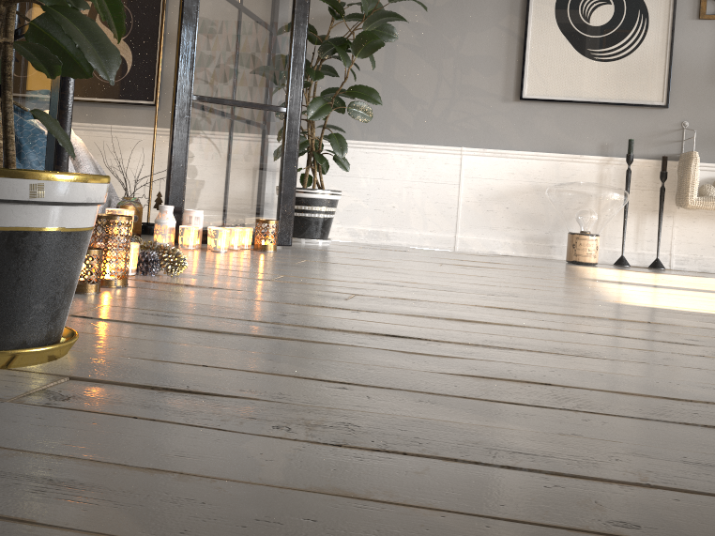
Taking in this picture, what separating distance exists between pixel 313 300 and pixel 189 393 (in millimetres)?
1038

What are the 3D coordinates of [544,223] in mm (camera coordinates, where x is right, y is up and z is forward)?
(1063, 252, 4715)

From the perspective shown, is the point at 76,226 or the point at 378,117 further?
the point at 378,117

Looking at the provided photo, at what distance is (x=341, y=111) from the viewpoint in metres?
4.64

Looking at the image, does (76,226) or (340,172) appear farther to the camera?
(340,172)

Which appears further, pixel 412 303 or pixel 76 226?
pixel 412 303

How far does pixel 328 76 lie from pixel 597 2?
62.6 inches

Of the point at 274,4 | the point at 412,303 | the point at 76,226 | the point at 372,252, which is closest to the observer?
the point at 76,226

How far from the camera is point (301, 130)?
4921 millimetres

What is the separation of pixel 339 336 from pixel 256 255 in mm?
1783

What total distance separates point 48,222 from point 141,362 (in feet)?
0.89

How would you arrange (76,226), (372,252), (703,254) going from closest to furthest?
(76,226)
(372,252)
(703,254)

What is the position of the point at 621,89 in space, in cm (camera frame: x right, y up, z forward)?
(147, 99, 456)

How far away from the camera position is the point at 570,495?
0.90 m

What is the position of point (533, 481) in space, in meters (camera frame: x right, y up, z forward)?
(0.19, -0.23, 0.93)

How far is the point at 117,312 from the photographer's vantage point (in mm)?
1821

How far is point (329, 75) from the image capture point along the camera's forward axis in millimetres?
4644

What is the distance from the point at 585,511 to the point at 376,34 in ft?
12.2

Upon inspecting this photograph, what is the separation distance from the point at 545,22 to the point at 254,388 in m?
3.90

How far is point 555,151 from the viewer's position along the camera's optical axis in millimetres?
4673

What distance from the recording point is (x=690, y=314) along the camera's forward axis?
2.56 meters

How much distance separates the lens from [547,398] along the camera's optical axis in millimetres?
1324

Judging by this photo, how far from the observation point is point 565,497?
0.89 meters
